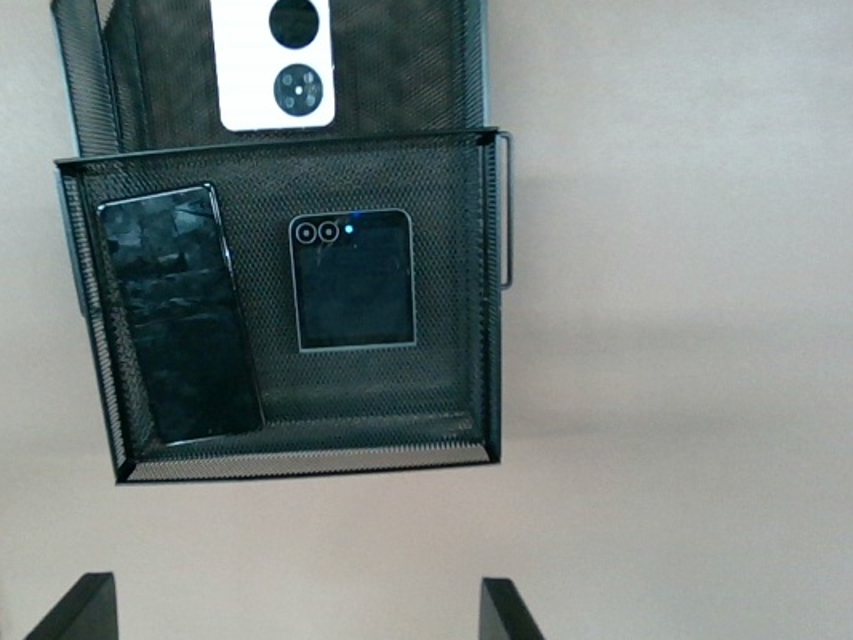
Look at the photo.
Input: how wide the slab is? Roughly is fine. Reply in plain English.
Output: The slab: about 3 inches.
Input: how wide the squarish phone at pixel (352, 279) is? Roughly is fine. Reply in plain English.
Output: The squarish phone at pixel (352, 279): about 3 inches.
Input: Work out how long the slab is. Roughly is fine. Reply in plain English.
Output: around 6 inches
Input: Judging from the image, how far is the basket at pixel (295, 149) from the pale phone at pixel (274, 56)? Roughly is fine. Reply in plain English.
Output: Somewhere around 3 inches.
